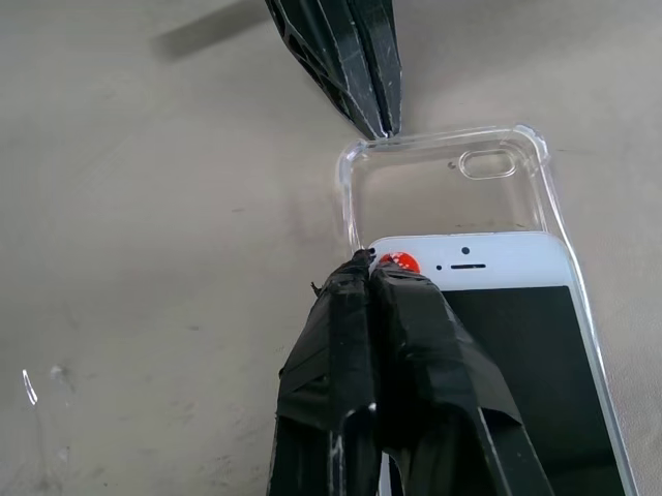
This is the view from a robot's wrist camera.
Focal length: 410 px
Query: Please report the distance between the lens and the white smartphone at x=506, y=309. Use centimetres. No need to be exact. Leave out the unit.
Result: 10
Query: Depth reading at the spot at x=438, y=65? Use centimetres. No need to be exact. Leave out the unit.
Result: 12
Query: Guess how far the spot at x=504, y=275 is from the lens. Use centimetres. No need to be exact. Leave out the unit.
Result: 10
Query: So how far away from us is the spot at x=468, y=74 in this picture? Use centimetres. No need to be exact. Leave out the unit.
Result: 12
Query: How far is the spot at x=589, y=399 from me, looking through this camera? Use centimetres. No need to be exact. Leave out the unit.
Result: 9
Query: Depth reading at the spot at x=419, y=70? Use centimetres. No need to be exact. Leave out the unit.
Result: 12
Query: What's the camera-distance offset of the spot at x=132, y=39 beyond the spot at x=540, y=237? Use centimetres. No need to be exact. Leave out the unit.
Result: 3
